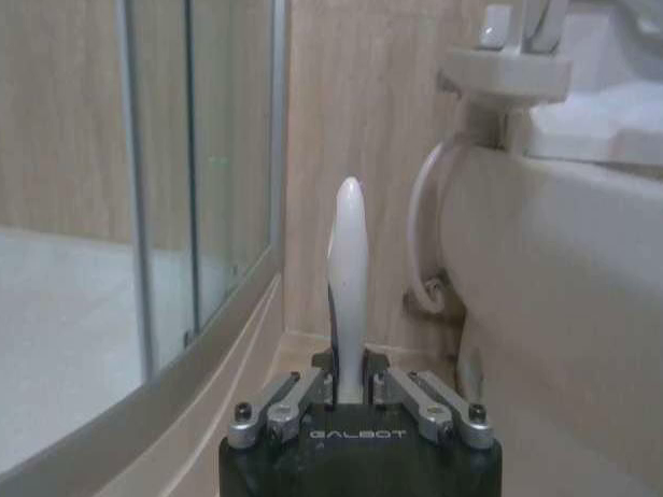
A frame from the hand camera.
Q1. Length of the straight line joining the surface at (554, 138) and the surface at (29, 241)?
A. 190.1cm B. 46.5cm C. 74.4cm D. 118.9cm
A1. D.

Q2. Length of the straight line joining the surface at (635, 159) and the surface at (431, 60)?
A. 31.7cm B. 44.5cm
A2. B.

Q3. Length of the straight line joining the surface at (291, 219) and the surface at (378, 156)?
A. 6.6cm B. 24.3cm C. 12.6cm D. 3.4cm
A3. B.

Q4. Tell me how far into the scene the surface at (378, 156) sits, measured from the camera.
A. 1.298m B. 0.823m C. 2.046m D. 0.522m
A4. B.

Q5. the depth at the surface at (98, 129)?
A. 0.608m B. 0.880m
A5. B.

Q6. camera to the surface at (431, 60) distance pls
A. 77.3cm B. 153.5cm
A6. A.

